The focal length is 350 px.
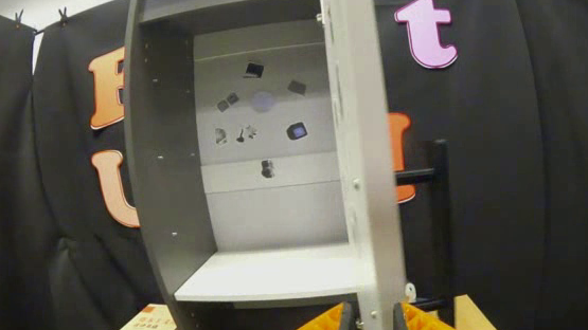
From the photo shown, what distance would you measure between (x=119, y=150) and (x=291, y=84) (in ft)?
2.271

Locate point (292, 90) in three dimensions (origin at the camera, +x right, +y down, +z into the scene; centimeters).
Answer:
(-0.7, -19.2, 77.2)

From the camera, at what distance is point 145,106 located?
0.574 m

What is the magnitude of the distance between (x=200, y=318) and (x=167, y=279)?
159 mm

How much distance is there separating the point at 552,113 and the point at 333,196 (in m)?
0.779

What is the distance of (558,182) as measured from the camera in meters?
0.872

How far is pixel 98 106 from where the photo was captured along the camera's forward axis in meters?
1.109

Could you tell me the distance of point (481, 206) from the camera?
93.0 centimetres

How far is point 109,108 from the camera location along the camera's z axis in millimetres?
1099

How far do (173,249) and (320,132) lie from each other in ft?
1.375

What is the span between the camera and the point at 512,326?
916mm

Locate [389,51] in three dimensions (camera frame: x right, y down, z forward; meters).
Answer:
(0.278, -0.402, 0.981)

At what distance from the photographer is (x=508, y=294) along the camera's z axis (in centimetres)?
91.7

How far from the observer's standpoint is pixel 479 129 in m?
0.929

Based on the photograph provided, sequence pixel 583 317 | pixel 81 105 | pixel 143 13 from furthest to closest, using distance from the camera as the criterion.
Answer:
pixel 81 105 → pixel 583 317 → pixel 143 13

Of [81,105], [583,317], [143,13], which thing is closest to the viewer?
[143,13]

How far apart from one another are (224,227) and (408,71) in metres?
0.727

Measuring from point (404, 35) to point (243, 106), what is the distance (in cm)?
57.4

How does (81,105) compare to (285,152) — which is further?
(81,105)

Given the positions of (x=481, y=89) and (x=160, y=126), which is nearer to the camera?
(x=160, y=126)

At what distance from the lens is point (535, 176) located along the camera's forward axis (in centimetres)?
89.1

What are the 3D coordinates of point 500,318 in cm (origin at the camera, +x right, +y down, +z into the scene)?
(67.0, 62.0, 92.3)

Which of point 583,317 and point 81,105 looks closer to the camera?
point 583,317
